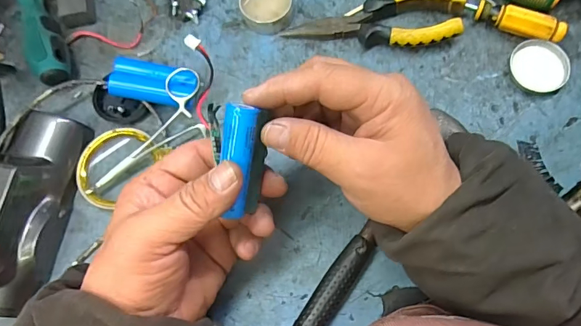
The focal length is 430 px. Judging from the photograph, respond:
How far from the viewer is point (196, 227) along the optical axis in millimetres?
241

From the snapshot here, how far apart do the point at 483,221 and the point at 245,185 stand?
141 mm

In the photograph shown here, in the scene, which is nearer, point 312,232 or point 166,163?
point 166,163

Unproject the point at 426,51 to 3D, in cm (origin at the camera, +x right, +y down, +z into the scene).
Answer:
(12.4, -10.1, 38.8)

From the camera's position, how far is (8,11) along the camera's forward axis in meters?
0.447

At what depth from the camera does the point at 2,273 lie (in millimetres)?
330

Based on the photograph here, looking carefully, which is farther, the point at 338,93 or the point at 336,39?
the point at 336,39

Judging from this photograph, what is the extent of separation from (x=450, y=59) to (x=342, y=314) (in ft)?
0.792

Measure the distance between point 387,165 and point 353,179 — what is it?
2.0 cm

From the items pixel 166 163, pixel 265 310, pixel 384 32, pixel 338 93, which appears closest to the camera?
pixel 338 93

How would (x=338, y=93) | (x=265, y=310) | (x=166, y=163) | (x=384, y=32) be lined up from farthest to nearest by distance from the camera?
1. (x=384, y=32)
2. (x=265, y=310)
3. (x=166, y=163)
4. (x=338, y=93)

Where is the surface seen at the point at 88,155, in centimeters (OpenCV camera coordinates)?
(-16.5, -0.6, 37.5)

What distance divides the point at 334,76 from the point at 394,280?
6.92 inches

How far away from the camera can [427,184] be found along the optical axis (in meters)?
0.241

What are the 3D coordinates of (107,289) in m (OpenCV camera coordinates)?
(-0.097, 0.068, 0.240)

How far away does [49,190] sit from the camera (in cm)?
36.4

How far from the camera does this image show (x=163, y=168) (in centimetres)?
28.3

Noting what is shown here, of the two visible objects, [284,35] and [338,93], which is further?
[284,35]

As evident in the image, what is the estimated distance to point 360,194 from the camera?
244 mm

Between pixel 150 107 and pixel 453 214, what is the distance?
0.267m

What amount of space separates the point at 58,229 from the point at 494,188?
0.327m

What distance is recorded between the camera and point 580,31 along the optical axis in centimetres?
38.5

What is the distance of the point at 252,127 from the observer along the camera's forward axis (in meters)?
0.248
